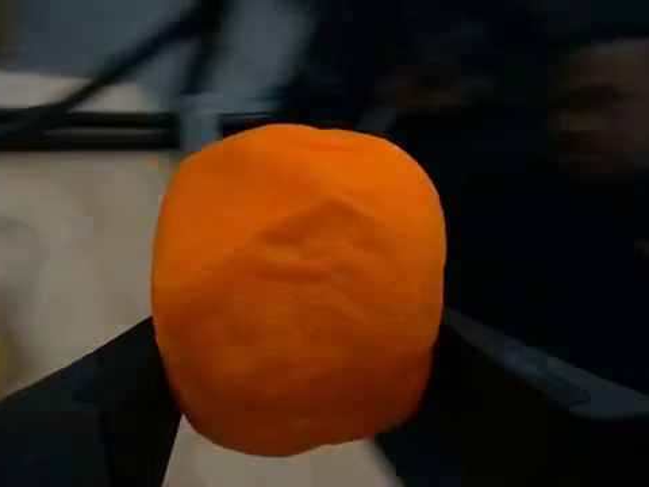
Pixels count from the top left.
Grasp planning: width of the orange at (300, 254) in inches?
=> 2
